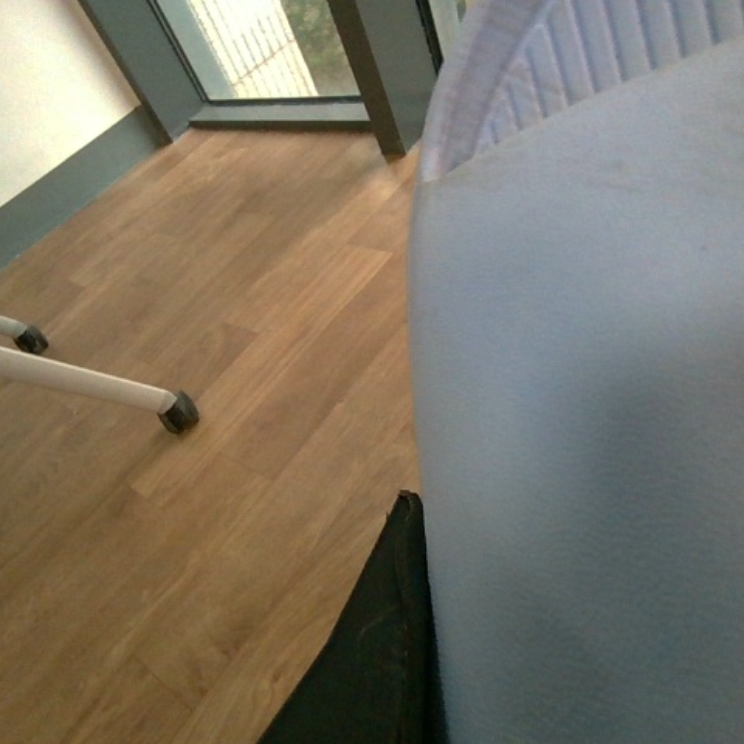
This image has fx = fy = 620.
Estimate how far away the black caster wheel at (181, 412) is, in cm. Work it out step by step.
Physical span ≈ 5.0 cm
Endpoints: (166, 428), (192, 402)
Span in the image = √((192 - 166)² + (428 - 402)²) = 37 px
Distance = focal length × physical span / span in the image = 620 × 5.0 / 37 = 83.8 cm
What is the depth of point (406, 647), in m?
0.065
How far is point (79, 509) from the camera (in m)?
0.840
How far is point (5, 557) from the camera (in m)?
0.828
